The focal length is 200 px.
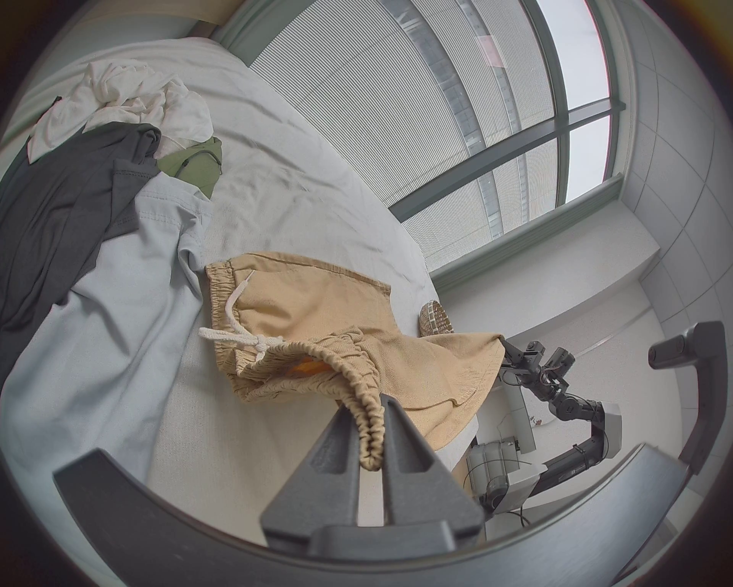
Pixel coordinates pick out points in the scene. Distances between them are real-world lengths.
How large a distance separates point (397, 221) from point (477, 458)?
2596 mm

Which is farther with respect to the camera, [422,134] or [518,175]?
[518,175]

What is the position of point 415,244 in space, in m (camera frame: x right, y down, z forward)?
(0.393, -0.401, 1.550)

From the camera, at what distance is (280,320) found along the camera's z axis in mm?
230

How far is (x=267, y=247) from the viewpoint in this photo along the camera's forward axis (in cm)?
28.9

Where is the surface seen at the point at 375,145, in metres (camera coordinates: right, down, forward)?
(0.056, -0.932, 1.063)

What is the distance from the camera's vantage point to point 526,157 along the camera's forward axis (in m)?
1.075

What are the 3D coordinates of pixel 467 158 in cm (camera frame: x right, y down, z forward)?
(73.1, -98.6, 116.2)

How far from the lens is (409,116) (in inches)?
36.48

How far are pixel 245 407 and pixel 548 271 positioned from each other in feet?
7.970

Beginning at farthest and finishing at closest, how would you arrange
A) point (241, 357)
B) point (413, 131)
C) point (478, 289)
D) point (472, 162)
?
point (478, 289) > point (472, 162) > point (413, 131) > point (241, 357)

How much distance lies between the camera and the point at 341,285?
40.8cm

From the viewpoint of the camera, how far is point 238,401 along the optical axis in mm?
168

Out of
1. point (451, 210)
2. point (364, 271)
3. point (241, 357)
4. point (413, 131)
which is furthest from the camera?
point (451, 210)

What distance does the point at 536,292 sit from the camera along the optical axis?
1592mm

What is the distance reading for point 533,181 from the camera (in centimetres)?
124.4

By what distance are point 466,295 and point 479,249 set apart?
52.2 centimetres

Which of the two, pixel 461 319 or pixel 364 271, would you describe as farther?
pixel 461 319

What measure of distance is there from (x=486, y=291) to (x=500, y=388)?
1.255 m

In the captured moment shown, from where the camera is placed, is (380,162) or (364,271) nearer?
(364,271)

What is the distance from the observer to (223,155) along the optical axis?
0.871ft

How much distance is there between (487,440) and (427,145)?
3.115 m

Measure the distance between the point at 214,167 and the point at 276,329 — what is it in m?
0.266
